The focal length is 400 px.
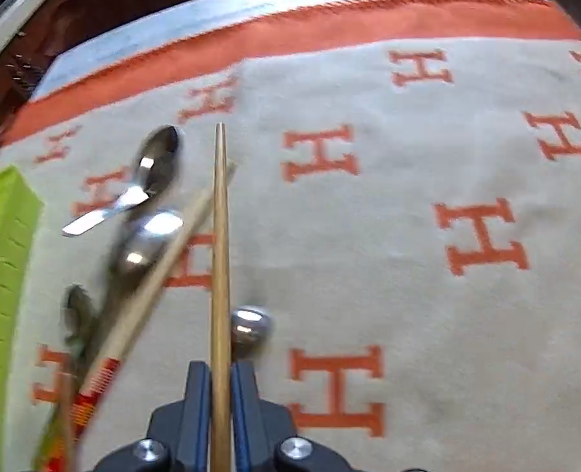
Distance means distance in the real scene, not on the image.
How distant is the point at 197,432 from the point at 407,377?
12.2 cm

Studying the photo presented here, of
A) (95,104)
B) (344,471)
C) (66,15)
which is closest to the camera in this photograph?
(344,471)

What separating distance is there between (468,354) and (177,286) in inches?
6.53

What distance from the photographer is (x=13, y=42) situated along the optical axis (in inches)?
20.59

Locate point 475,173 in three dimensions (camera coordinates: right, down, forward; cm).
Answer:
(11.4, -3.9, 22.0)

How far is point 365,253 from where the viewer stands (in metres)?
0.211

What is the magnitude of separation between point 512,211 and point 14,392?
34.4 centimetres

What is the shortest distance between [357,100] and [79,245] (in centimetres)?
23.1

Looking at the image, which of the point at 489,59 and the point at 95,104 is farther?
the point at 95,104

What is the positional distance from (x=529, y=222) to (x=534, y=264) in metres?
0.026

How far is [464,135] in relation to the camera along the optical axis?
23.6 centimetres

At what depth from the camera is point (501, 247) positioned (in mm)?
194

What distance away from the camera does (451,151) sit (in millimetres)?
232

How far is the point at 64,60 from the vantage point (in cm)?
48.6

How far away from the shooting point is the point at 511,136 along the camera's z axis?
228mm

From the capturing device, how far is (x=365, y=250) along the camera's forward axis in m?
0.211

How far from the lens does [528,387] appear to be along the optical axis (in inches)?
6.08

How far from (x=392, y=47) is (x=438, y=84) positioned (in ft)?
0.198

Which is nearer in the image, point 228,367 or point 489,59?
point 228,367

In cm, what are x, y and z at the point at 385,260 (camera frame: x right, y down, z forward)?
(5.1, 1.2, 20.6)

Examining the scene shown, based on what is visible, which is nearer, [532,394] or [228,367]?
[228,367]

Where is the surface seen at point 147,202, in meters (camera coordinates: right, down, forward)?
(-0.101, -0.025, 0.268)

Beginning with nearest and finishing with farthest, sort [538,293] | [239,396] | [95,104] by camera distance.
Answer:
[239,396]
[538,293]
[95,104]
